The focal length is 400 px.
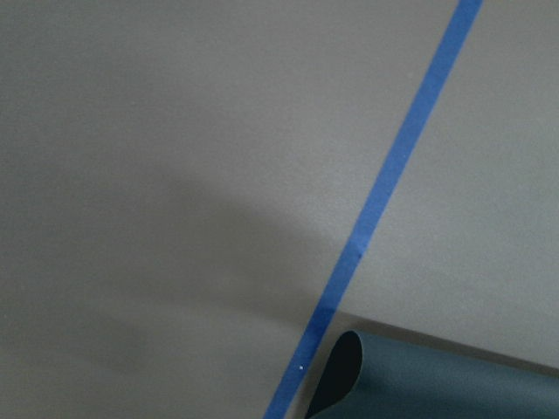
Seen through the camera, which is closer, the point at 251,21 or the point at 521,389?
the point at 251,21

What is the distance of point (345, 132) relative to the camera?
17.9cm

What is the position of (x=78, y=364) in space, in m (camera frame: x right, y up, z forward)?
(-0.088, -0.069, 0.176)

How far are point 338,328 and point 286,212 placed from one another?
67 millimetres

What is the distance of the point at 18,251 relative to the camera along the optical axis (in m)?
0.160

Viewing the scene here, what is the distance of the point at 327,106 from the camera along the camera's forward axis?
175 mm

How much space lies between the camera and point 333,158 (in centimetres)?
18.1

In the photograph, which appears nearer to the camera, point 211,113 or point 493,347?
point 211,113

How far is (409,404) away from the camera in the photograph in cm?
18.6

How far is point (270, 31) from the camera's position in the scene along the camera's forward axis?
163 millimetres

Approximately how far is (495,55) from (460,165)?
0.053 m

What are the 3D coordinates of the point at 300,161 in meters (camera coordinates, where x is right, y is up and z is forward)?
(0.009, 0.021, 0.178)

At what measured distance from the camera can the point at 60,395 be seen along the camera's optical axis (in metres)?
0.177

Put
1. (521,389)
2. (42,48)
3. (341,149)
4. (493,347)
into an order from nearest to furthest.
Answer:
(42,48) → (341,149) → (521,389) → (493,347)

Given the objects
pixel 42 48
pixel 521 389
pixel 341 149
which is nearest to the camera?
pixel 42 48

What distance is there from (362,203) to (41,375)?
0.161 metres

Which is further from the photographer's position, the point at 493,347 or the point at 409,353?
the point at 493,347

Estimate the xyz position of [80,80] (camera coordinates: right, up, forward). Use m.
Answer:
(-0.075, 0.048, 0.151)

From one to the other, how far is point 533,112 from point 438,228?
0.074 m

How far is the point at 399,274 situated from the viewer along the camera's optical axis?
20.2cm

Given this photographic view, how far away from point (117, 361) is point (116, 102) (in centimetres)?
11.3

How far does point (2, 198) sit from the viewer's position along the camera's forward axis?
154 millimetres

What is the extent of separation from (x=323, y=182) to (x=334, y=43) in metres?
0.059
